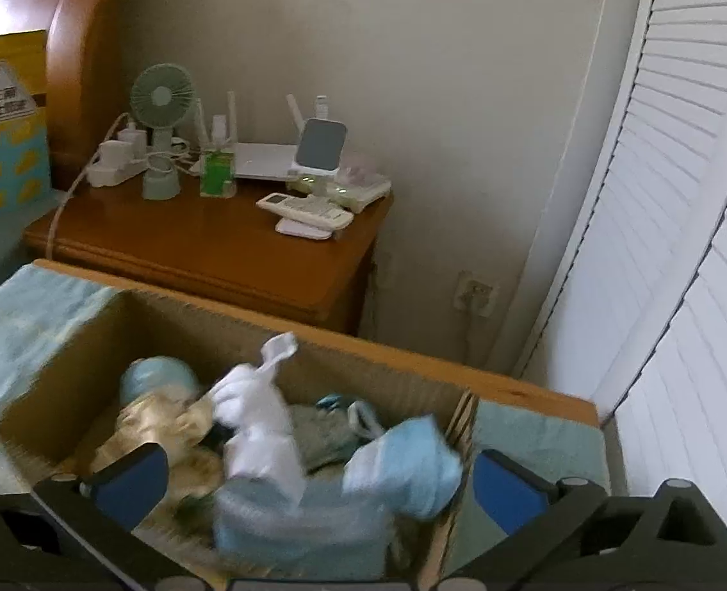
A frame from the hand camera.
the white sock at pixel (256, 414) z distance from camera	9 inches.
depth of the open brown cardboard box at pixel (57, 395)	9 inches.
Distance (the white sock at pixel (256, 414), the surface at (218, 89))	30 inches.
